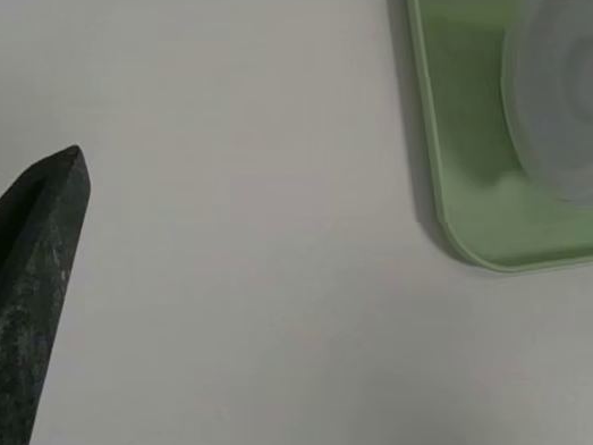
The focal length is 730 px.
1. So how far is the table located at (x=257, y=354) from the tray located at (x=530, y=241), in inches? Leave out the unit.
5.6
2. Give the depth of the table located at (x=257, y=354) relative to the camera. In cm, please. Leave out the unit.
32.0
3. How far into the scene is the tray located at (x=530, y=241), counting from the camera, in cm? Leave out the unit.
35.5
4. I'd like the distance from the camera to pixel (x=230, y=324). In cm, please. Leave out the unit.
31.8
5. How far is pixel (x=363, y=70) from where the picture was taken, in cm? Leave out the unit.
34.5
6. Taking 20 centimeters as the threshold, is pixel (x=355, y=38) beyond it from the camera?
Yes
